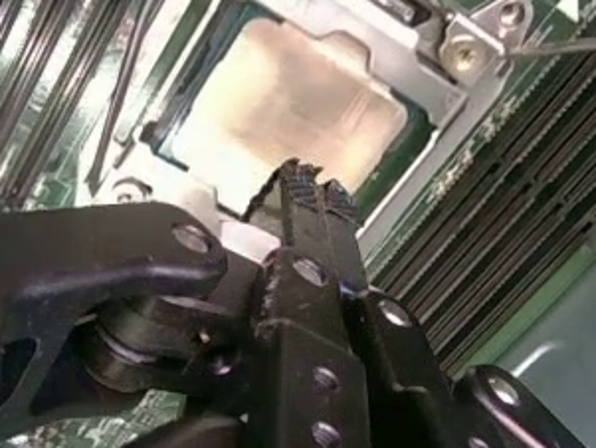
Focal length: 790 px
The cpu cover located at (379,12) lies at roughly 6.7 inches from the camera.
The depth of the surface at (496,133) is 7.5 inches.
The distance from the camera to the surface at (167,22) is 6.8 inches.
